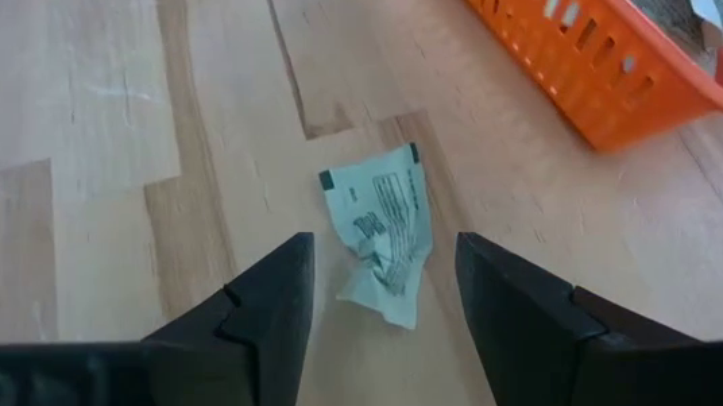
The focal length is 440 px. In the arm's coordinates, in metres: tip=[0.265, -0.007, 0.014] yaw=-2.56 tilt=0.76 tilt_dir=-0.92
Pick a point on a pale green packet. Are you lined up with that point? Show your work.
Pale green packet: at (375, 190)
Spot straight below the gripper: (394, 268)
Offset right in the picture: about -0.005 m
Offset up in the picture: about 0.026 m
Picture right, in the arm's axes = (cos(yaw), sin(yaw)) = (cos(-2.56), sin(-2.56)) = (-0.836, -0.549)
Picture up, in the arm's axes = (-sin(yaw), cos(yaw)) = (0.549, -0.836)
Move = offset right * picture right + offset up * picture up = -0.005 * (-0.836, -0.549) + 0.026 * (0.549, -0.836) = (0.018, -0.019) m
New position = tip + move = (0.265, -0.007) + (0.018, -0.019) = (0.283, -0.026) m
Length of the move = sqrt(0.018^2 + (-0.019)^2) = 0.026 m
Lined up (within 0.02 m)? 0.026 >= 0.02, so no
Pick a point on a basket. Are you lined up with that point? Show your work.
Basket: at (627, 87)
Spot straight below the gripper: (394, 268)
Offset right in the picture: about 0.063 m
Offset up in the picture: about 0.043 m
Picture right, in the arm's axes = (cos(yaw), sin(yaw)) = (cos(-2.56), sin(-2.56)) = (-0.836, -0.549)
Picture up, in the arm's axes = (-sin(yaw), cos(yaw)) = (0.549, -0.836)
Move = offset right * picture right + offset up * picture up = 0.063 * (-0.836, -0.549) + 0.043 * (0.549, -0.836) = (-0.029, -0.071) m
New position = tip + move = (0.265, -0.007) + (-0.029, -0.071) = (0.236, -0.078) m
Length of the move = sqrt((-0.029)^2 + (-0.071)^2) = 0.077 m
Lined up (within 0.02 m)? 0.077 >= 0.02, so no
